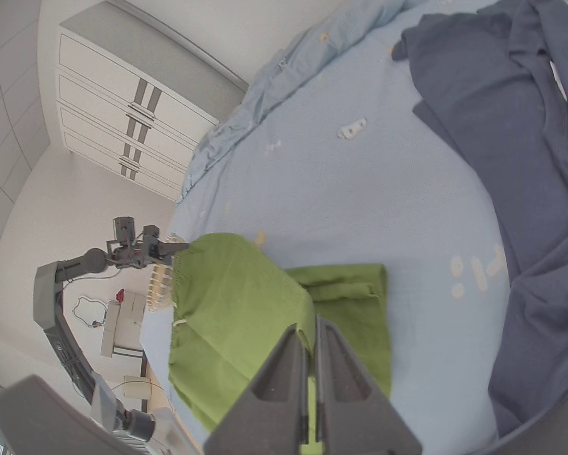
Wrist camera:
[INFO] distance from camera to the spot at pixel 478,220: 4.6 in
[INFO] distance from camera to the spot at pixel 165,143: 60.5 in
[INFO] the spot at pixel 488,256 camera depth: 4.1 in
